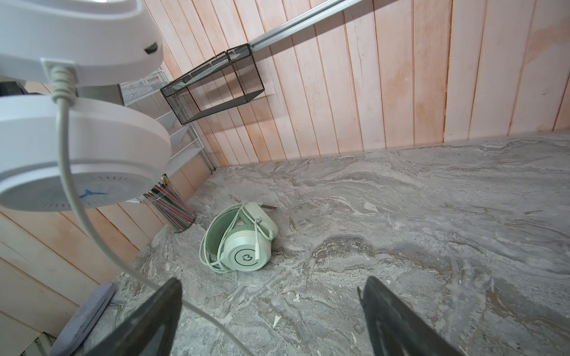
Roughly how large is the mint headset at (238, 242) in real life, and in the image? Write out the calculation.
Physical size ≈ 17.0 cm
Endpoints: (236, 204), (240, 271)
Size in pixels = √((240 − 236)² + (271 − 204)²) = 67 px
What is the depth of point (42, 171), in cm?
9.7
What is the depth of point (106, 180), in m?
0.117
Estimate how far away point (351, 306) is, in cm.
31.7
